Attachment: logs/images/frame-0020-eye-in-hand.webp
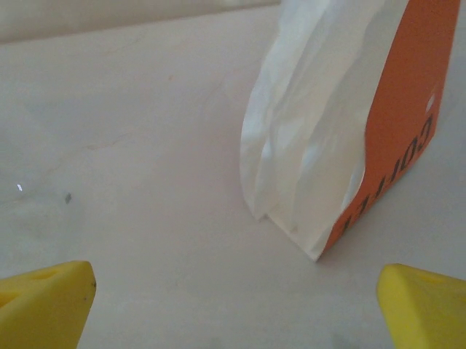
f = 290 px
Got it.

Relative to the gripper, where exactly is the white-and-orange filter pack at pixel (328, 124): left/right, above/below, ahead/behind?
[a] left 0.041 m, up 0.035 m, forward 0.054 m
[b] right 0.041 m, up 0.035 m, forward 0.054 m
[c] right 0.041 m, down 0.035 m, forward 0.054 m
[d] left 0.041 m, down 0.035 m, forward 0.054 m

b

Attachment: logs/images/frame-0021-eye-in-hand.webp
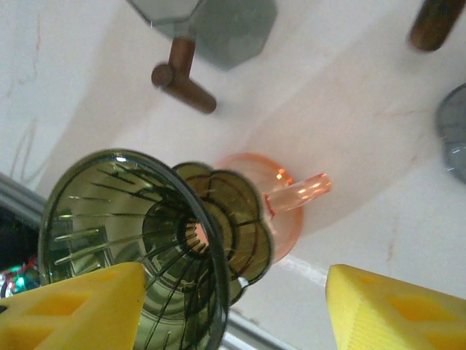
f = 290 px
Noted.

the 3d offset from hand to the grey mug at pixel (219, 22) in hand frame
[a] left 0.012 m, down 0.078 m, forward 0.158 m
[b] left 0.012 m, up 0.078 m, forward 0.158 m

b

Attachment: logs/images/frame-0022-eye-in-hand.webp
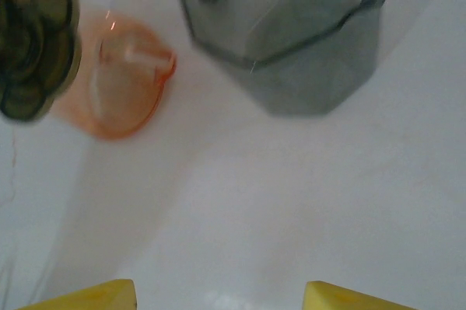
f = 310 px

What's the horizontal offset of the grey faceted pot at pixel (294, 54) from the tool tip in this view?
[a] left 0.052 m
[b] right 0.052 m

b

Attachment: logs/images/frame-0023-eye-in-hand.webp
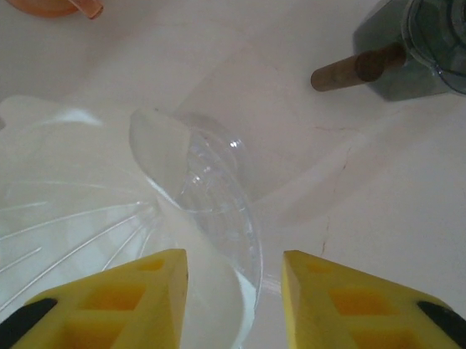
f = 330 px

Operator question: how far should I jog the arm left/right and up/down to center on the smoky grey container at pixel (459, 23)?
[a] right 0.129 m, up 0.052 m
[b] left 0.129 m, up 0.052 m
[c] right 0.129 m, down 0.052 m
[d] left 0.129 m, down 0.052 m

a

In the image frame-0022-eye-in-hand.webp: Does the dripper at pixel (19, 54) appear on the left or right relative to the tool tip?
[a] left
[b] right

a

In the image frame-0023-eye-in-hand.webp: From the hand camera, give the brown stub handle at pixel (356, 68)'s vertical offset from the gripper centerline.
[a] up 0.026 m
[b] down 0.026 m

a

